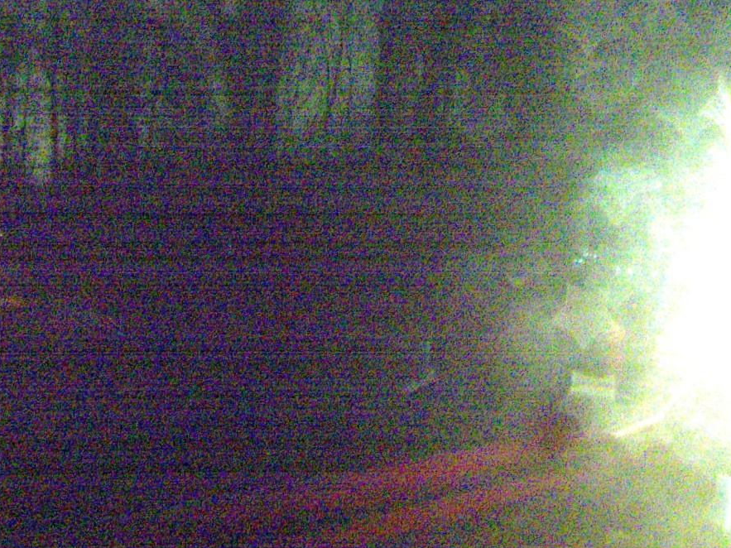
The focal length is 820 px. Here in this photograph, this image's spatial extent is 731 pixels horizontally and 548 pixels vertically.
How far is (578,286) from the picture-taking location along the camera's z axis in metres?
11.4

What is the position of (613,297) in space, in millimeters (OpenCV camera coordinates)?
(3401, 312, 11495)

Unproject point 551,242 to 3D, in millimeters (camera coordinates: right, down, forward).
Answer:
(2434, -405, 10954)

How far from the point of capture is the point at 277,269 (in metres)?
9.18

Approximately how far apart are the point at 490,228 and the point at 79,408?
11533mm

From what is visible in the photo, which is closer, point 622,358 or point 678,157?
point 622,358

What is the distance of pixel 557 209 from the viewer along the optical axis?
12951 mm

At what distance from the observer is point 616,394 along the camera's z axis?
39.1ft

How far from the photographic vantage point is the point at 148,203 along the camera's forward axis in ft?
80.9

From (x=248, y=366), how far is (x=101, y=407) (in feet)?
35.8

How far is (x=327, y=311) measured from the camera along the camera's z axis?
8.51 m

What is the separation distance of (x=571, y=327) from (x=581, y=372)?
3.27 ft

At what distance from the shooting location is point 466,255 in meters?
10.4

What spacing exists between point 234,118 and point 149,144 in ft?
14.9

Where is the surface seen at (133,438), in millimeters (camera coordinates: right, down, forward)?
(-3984, 2714, 13860)

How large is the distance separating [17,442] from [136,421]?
11.5 feet

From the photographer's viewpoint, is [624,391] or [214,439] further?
[214,439]

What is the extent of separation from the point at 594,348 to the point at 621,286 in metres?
1.62

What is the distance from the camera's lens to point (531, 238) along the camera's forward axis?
35.7 feet

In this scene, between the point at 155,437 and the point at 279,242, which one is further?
the point at 155,437

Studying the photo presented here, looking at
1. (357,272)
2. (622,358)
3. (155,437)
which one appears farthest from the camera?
(155,437)

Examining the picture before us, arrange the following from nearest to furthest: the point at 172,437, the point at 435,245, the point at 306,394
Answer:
the point at 306,394
the point at 435,245
the point at 172,437

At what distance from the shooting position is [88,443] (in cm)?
1580
